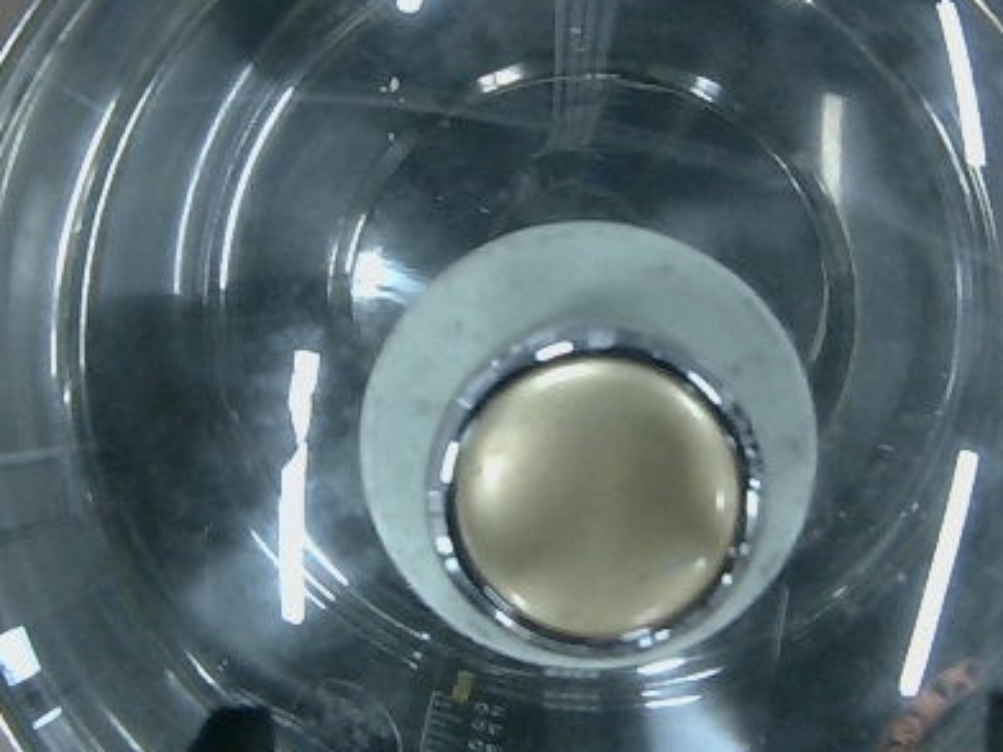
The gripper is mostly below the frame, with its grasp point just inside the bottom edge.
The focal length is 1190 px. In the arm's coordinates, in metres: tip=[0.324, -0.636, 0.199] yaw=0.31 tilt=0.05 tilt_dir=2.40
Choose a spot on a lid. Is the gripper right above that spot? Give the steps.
Lid: pixel (223, 195)
Spot straight below the gripper: (594, 447)
Offset right in the picture ≈ -0.075 m
Offset up in the picture ≈ 0.074 m
Picture right, in the arm's axes = (cos(yaw), sin(yaw)) = (cos(0.31), sin(0.31)) = (0.952, 0.305)
Picture up, in the arm's axes = (-sin(yaw), cos(yaw)) = (-0.305, 0.952)
Move = offset right × picture right + offset up × picture up = -0.075 × (0.952, 0.305) + 0.074 × (-0.305, 0.952) = (-0.094, 0.048) m
New position = tip + move = (0.324, -0.636) + (-0.094, 0.048) = (0.230, -0.588) m
Length of the move = √((-0.094)² + 0.048²) = 0.106 m
Lined up (within 0.02 m)? 0.106 ≥ 0.02, so no
